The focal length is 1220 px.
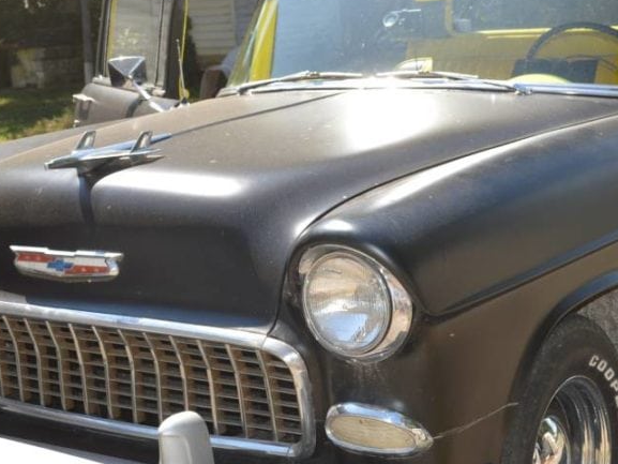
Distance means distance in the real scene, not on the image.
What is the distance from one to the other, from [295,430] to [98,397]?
1.93 ft

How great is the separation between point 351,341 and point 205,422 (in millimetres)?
391

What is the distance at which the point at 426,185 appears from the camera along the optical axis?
2.68m

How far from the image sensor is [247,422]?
8.79 ft

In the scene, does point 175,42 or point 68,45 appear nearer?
point 175,42

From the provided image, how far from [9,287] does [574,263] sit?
136cm

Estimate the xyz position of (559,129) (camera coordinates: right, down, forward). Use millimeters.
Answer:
(675, -277, 3241)

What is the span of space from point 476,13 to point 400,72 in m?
0.30

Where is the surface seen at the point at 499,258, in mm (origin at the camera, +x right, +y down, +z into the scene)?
(412, 58, 2616)

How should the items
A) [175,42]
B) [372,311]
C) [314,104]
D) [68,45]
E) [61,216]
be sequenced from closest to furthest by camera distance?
[372,311]
[61,216]
[314,104]
[175,42]
[68,45]

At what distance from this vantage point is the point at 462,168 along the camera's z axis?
2.81 metres

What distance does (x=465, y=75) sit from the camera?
3749 mm

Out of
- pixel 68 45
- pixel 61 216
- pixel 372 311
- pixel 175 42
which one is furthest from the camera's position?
pixel 68 45

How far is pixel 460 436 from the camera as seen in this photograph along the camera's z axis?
98.8 inches

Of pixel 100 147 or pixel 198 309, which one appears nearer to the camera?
pixel 198 309

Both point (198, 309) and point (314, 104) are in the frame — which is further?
point (314, 104)

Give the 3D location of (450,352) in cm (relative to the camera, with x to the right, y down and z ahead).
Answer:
(29, 25, 248)

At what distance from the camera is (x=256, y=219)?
2665 mm

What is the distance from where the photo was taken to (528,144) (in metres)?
3.04

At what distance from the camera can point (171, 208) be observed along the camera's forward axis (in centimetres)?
278

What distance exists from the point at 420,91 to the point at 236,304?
1304mm

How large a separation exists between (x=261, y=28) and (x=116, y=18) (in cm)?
173

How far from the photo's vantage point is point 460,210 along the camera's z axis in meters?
2.59
